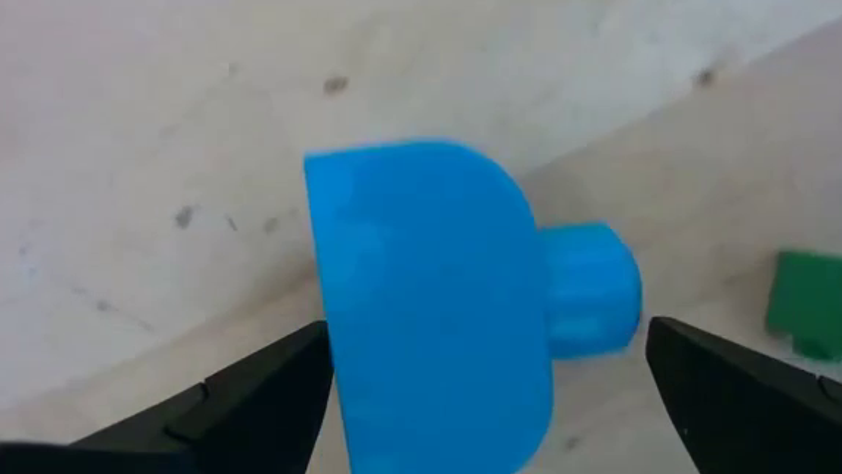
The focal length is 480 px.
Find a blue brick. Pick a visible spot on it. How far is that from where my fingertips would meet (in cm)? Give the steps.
Where the fingertips would meet: at (488, 334), depth ≈ 11.0 cm
Blue brick: at (433, 320), depth ≈ 7.7 cm
Ahead = object depth - fingertip depth = 7.7 - 11.0 = -3.3 cm
Right of the fingertips ≈ -1.2 cm
Down from the fingertips ≈ -0.8 cm
Total distance = √(ahead² + right² + down²) = √((-3.3)² + (-1.2)² + (-0.8)²) = 3.6 cm
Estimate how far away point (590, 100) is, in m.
0.11
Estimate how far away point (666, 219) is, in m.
0.11
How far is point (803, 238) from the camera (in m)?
0.11
